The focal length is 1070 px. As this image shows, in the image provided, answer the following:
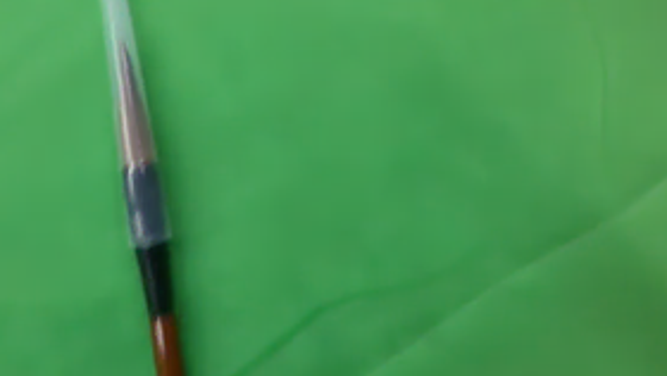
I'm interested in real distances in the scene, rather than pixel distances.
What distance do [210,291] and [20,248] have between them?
5.3 centimetres

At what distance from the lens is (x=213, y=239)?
0.290 metres

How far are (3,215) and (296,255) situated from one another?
80mm

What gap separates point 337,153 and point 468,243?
0.042 m

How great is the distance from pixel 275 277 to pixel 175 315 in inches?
1.14

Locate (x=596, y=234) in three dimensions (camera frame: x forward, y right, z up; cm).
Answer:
(29.9, 6.9, -1.2)

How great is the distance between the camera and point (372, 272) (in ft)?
0.966

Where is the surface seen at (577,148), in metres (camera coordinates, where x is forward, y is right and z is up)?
(0.297, 0.064, 0.011)

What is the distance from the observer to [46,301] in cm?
28.6

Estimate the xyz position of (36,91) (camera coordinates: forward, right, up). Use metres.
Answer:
(0.282, -0.080, 0.026)

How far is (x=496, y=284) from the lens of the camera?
29.8 centimetres

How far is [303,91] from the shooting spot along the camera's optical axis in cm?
28.9

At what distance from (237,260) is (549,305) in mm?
84

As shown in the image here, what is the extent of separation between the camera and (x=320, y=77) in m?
0.289

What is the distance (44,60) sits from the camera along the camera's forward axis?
0.924ft

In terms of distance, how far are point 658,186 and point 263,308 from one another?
0.109 metres

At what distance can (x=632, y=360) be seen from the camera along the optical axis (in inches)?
11.90

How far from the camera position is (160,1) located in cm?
28.4
